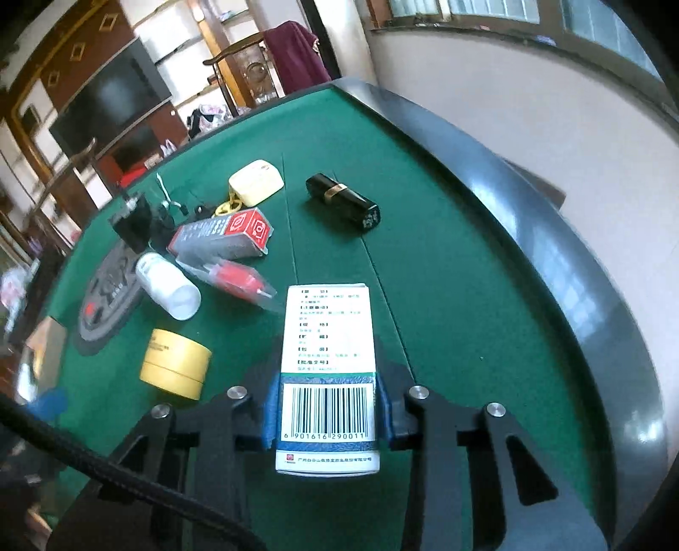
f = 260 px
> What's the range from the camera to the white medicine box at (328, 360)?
9.5 cm
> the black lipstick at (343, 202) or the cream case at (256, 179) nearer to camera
The black lipstick
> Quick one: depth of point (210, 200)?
27.5 cm
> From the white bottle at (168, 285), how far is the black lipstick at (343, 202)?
13.7 cm
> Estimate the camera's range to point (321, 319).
10.6 cm
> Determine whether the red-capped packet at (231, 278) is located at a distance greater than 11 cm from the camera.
Yes
